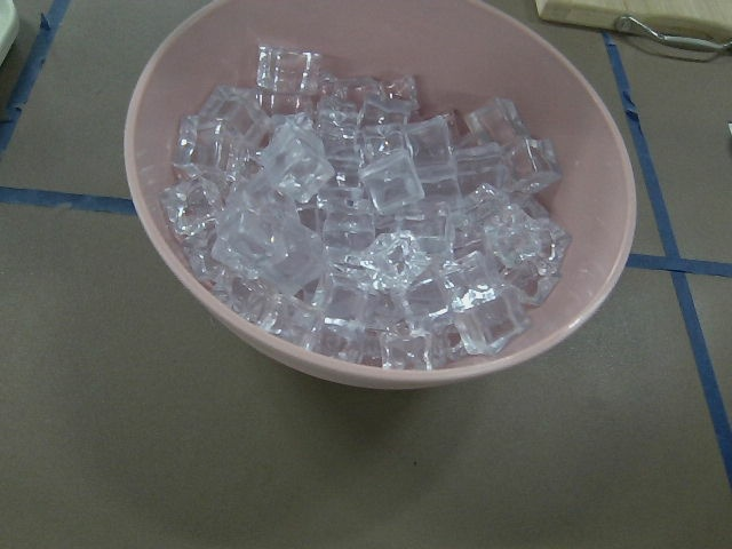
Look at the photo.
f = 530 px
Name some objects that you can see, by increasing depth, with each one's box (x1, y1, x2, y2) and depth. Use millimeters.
1. clear plastic ice cube: [380, 331, 432, 371], 212 mm
2. clear plastic ice cube: [160, 177, 223, 236], 215 mm
3. clear plastic ice cube: [260, 217, 325, 295], 218 mm
4. clear plastic ice cube: [454, 286, 530, 356], 222 mm
5. clear plastic ice cube: [361, 231, 430, 291], 224 mm
6. clear plastic ice cube: [323, 208, 375, 254], 229 mm
7. clear plastic ice cube: [260, 124, 335, 202], 229 mm
8. clear plastic ice cube: [173, 116, 248, 177], 232 mm
9. clear plastic ice cube: [359, 150, 424, 214], 239 mm
10. clear plastic ice cube: [198, 86, 269, 153], 247 mm
11. clear plastic ice cube: [357, 125, 407, 165], 253 mm
12. clear plastic ice cube: [405, 116, 452, 168], 255 mm
13. clear plastic ice cube: [454, 143, 509, 196], 261 mm
14. clear plastic ice cube: [256, 45, 321, 95], 263 mm
15. clear plastic ice cube: [507, 138, 562, 193], 263 mm
16. clear plastic ice cube: [358, 96, 414, 127], 268 mm
17. clear plastic ice cube: [466, 97, 528, 146], 272 mm
18. pink bowl: [125, 0, 636, 389], 278 mm

